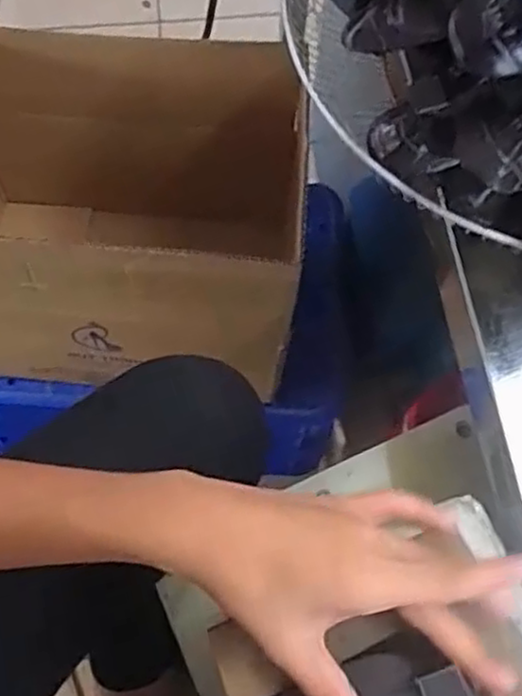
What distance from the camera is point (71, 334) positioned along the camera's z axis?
0.846 m

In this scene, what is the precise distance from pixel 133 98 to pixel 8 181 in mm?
283

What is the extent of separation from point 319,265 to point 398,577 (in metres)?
0.808

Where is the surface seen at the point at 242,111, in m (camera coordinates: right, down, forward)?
(-0.024, -0.295, 0.877)

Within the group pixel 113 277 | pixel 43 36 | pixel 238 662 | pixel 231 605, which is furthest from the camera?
pixel 43 36

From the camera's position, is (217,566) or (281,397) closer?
(217,566)

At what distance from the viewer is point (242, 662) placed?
1.282ft

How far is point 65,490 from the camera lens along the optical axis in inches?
15.26

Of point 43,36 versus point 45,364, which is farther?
point 45,364

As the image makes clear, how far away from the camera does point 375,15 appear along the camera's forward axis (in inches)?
17.73

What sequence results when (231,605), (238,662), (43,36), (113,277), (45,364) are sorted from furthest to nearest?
(45,364) → (43,36) → (113,277) → (238,662) → (231,605)

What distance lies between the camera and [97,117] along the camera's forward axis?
91.2cm

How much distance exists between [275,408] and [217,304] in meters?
0.310

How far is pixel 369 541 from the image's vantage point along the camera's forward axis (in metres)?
0.363

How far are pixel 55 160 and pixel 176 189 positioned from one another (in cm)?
18.1

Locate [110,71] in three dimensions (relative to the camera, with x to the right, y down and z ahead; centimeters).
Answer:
(-18.0, -33.0, 82.8)

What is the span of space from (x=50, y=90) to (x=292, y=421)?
21.46 inches

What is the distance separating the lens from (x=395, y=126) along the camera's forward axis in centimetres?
44.9

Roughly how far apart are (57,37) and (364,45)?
0.471 meters

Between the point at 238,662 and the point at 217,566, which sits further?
the point at 238,662

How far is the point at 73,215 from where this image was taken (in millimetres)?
1111

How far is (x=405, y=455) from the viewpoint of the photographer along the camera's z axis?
58.4 cm

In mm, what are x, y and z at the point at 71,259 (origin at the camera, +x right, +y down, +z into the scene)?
(-187, -87, 687)
